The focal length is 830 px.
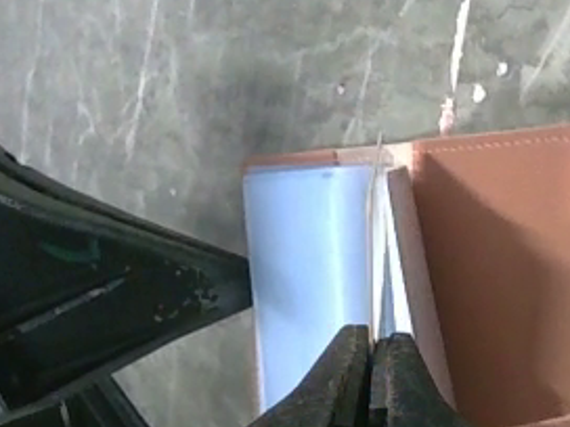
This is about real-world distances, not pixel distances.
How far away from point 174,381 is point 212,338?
47 millimetres

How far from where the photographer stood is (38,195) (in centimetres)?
24.0

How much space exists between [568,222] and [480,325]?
0.029 meters

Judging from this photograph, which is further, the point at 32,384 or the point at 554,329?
the point at 32,384

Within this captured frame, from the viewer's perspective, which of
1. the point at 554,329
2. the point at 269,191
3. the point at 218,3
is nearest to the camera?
the point at 554,329

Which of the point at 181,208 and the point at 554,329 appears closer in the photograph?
the point at 554,329

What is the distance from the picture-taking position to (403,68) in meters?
0.201

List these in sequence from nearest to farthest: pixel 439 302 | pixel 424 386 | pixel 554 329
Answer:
pixel 424 386, pixel 554 329, pixel 439 302

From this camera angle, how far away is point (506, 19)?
0.170 meters

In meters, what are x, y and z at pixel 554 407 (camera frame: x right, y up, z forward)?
(0.049, -0.036, 0.145)

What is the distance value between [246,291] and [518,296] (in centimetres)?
12.1

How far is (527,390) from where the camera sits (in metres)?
0.149

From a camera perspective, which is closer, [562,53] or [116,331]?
[562,53]

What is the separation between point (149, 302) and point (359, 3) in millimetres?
107

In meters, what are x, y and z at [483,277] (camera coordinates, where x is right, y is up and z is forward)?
(0.039, -0.013, 0.158)

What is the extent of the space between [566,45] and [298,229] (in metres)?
0.088

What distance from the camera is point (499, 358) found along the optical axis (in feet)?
0.507

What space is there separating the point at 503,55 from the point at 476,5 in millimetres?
14

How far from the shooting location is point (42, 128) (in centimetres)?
47.5

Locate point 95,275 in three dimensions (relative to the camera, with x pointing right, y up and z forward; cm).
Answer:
(-5.3, -1.8, 24.6)

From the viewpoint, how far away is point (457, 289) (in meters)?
0.163

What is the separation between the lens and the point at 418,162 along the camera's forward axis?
173 millimetres

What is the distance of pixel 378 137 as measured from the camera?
0.696 ft
